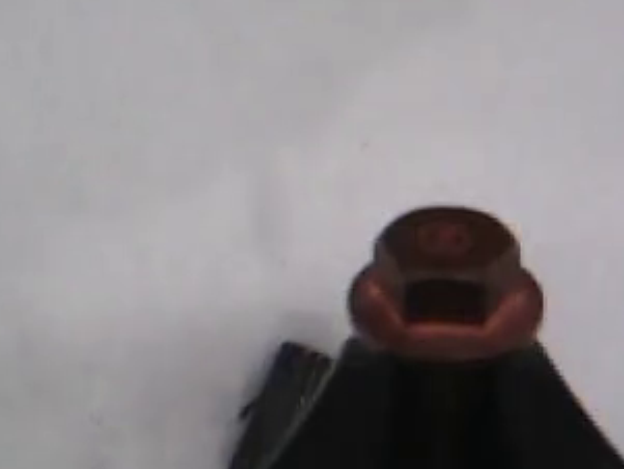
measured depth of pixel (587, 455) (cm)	8.8
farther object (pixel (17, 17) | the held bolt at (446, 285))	pixel (17, 17)
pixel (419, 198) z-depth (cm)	29.4
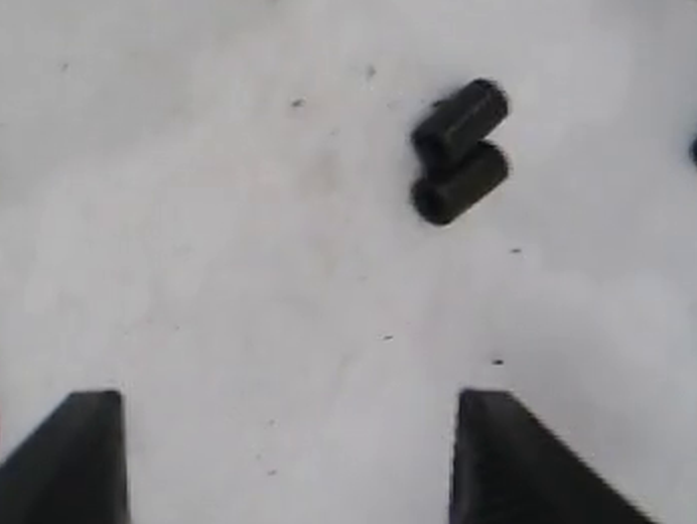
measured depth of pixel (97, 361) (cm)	26.4
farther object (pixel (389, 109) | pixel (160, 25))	pixel (389, 109)
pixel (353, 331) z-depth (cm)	33.2
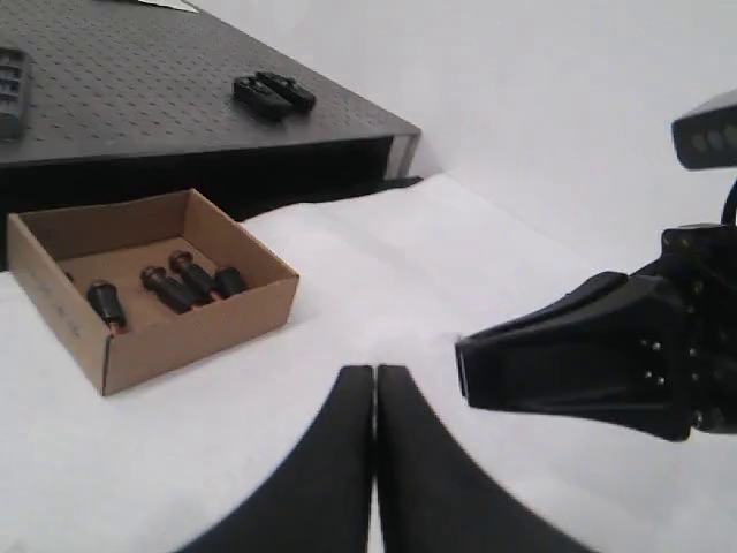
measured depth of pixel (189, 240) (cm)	52.1
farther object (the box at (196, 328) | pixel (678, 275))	box at (196, 328)
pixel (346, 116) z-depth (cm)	81.1
